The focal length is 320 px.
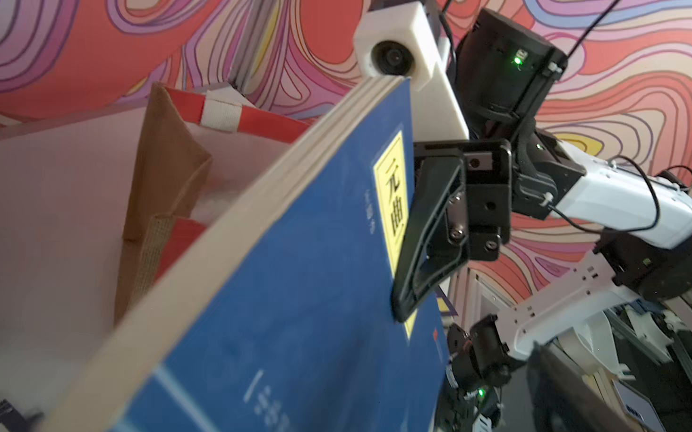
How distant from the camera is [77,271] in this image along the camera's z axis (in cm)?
43.0

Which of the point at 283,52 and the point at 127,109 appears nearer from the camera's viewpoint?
the point at 127,109

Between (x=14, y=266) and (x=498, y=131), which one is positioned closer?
(x=498, y=131)

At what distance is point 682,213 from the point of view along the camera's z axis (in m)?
0.29

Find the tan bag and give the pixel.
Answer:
(166,183)

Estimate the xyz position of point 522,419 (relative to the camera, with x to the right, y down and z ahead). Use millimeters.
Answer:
(345, 371, 608)

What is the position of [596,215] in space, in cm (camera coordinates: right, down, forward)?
(25.5, 0.0, 29.1)

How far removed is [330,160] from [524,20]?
0.66 metres

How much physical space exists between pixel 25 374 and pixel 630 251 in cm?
67.3

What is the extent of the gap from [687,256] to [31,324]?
2.325ft

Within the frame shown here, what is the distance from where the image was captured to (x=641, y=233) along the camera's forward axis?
1.036 ft

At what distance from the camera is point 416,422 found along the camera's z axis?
171 mm

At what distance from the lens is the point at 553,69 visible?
210 mm

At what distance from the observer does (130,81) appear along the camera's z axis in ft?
2.06

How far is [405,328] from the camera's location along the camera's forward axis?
151 mm

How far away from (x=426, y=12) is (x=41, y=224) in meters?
0.51

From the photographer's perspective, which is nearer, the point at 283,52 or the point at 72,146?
the point at 72,146

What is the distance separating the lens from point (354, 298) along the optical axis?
10.3cm
